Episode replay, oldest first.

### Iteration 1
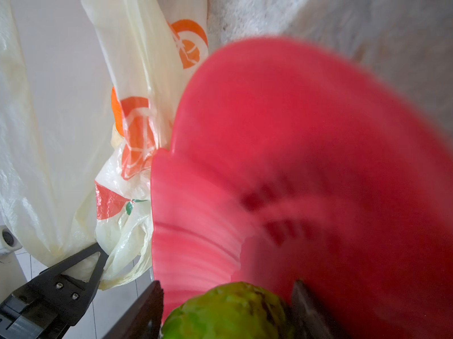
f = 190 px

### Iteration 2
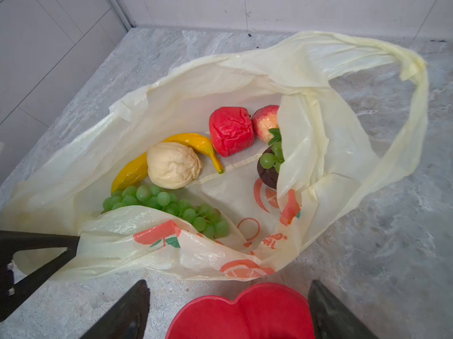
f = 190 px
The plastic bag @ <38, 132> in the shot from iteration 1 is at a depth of 0.213 meters.
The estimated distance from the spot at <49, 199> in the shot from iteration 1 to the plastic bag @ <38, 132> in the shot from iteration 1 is 0.073 meters.

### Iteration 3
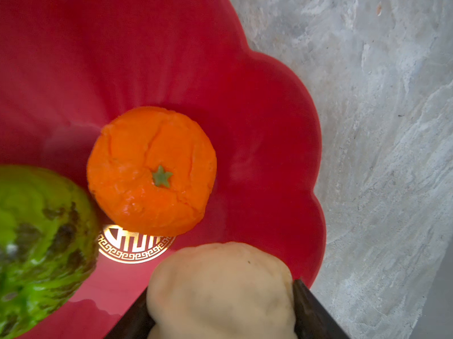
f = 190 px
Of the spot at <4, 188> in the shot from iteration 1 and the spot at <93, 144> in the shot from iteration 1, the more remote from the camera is the spot at <93, 144> in the shot from iteration 1.
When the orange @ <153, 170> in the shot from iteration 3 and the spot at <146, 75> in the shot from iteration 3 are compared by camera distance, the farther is the spot at <146, 75> in the shot from iteration 3.
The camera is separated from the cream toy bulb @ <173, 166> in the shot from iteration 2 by 0.276 meters.
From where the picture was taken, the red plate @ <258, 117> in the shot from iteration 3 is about 0.127 meters away.
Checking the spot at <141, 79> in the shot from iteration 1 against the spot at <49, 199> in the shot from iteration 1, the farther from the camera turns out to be the spot at <49, 199> in the shot from iteration 1.
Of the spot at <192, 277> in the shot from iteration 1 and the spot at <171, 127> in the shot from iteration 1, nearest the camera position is the spot at <171, 127> in the shot from iteration 1.
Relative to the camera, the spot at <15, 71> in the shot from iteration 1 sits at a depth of 0.189 meters.
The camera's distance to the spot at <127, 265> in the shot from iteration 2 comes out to 0.201 meters.
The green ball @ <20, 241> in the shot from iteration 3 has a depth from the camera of 0.072 meters.
